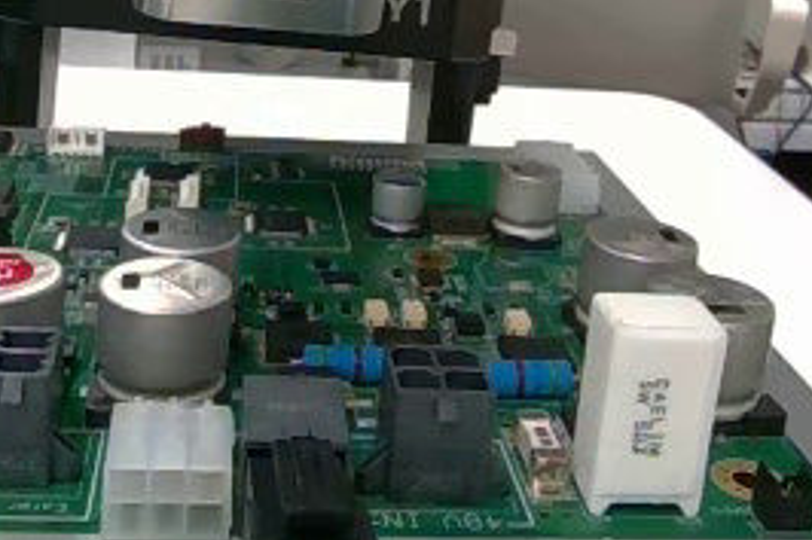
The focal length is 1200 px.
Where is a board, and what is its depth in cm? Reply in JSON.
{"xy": [325, 285], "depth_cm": 20.6}
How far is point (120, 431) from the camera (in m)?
0.141
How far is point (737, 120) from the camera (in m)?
1.744
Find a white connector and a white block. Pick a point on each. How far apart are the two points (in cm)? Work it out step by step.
White connector: at (172, 471), depth ≈ 13.5 cm
White block: at (651, 401), depth ≈ 14.3 cm
Offset across the image ≈ 5.6 cm
Depth offset = 14.3 − 13.5 = 0.8 cm
Straight-line distance = √(offset across the image² + depth offset²) = √(5.6² + 0.8²) = 5.7 cm
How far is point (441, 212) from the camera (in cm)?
23.4
